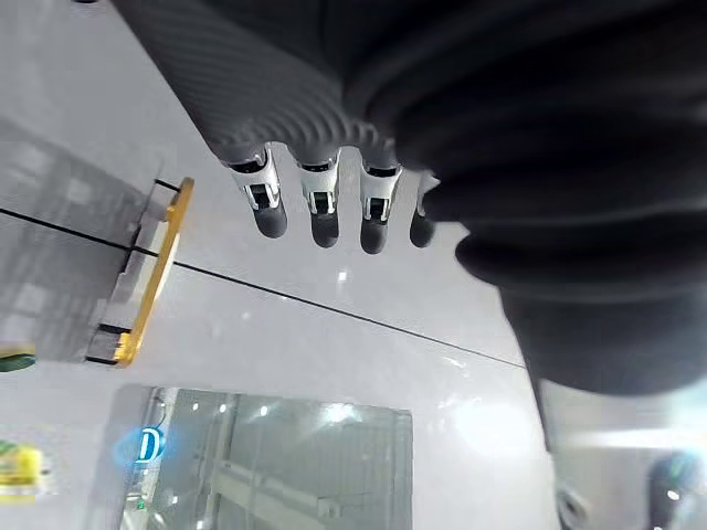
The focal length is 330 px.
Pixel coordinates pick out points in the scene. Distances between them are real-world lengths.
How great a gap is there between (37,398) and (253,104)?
589mm

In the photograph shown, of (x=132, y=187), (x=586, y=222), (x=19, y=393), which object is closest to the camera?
(x=586, y=222)

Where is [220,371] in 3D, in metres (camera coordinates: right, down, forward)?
(-0.255, 0.167, 0.606)

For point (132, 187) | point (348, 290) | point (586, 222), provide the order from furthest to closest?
point (348, 290) → point (132, 187) → point (586, 222)

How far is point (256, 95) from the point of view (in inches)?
2.83

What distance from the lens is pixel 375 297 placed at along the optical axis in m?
0.899

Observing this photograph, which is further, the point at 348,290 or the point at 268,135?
the point at 348,290

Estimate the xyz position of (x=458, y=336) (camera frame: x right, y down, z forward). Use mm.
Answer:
(324, 193, 1126)

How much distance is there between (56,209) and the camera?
507 mm

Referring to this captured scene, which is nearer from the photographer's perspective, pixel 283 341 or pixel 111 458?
pixel 111 458

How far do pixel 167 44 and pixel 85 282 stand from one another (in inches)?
23.28

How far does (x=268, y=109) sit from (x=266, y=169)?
0.137ft

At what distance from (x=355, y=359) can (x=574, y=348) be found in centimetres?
75.5

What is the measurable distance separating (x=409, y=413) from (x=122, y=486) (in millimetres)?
621

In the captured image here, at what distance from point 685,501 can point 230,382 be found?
0.624 metres

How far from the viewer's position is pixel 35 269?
477 millimetres

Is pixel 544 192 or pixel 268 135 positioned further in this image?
pixel 268 135

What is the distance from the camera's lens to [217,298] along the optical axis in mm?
632

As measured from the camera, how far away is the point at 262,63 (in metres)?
0.063

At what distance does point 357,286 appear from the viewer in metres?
0.866

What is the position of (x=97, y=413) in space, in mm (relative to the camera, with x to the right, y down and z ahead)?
(-382, 194, 489)

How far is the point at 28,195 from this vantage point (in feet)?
1.598

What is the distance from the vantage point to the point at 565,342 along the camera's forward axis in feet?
0.280
